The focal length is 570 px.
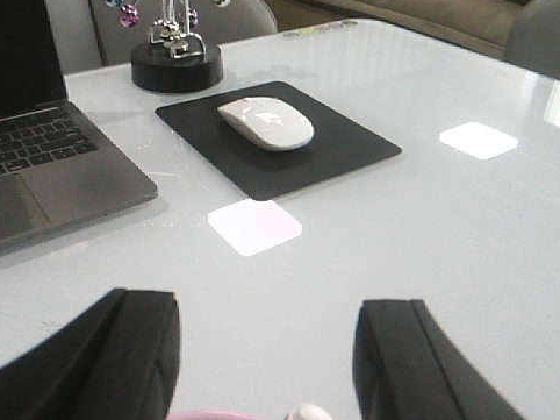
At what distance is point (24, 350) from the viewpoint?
0.325 m

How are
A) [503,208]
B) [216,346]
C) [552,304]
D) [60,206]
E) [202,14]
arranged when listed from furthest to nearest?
[202,14] → [503,208] → [60,206] → [552,304] → [216,346]

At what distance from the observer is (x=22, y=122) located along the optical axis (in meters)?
0.539

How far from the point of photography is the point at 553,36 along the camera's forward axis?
912 mm

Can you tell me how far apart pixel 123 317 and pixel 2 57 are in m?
0.520

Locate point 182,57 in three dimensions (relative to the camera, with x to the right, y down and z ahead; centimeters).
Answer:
(-11.0, -17.2, 64.2)

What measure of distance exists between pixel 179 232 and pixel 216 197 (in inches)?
2.12

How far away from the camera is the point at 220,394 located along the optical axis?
11.99 inches

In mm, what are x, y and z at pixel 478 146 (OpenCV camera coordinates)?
(191, -62, 551)

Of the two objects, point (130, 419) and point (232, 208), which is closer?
point (130, 419)

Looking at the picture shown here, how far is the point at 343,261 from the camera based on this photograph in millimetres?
400

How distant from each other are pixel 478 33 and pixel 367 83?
0.660 m

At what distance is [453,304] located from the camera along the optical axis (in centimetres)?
36.6

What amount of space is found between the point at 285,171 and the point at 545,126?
0.290 metres

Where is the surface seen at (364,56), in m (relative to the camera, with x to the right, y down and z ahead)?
(0.113, -0.205, 0.762)

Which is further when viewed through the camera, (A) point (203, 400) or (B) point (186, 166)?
(B) point (186, 166)

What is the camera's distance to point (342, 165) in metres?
0.508

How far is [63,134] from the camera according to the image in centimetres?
52.4

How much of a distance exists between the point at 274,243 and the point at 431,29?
1038mm

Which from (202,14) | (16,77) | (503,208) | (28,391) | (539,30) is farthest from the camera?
(539,30)

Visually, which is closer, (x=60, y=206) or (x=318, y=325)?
(x=318, y=325)

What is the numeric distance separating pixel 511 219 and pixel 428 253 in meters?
0.088

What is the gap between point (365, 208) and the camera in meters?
0.454
